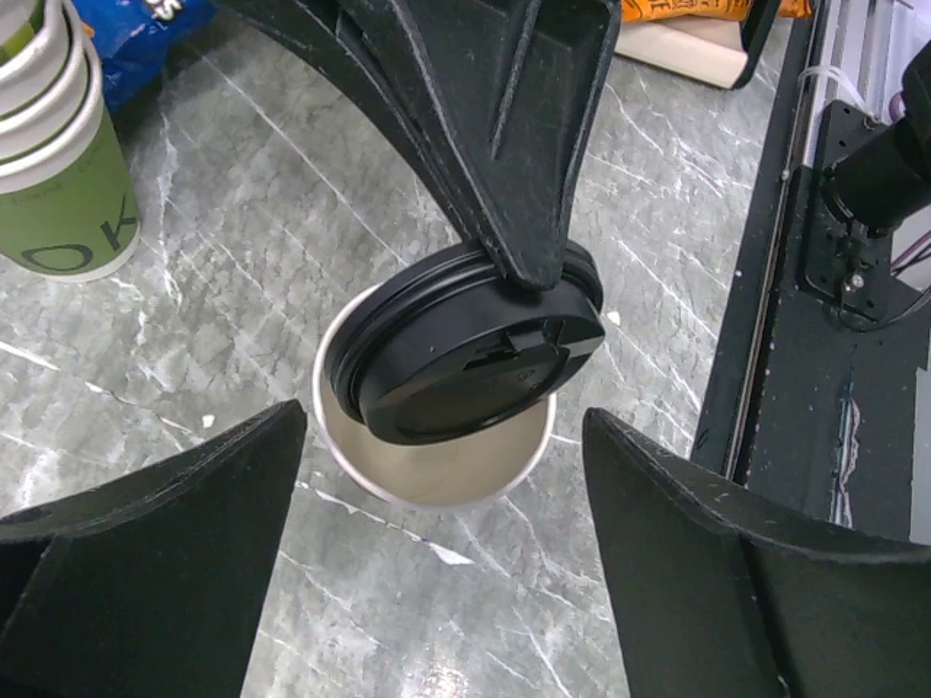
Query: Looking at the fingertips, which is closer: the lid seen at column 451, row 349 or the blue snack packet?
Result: the lid
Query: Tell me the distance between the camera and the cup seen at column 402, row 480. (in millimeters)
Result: 193 mm
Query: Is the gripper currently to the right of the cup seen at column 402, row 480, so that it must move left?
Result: yep
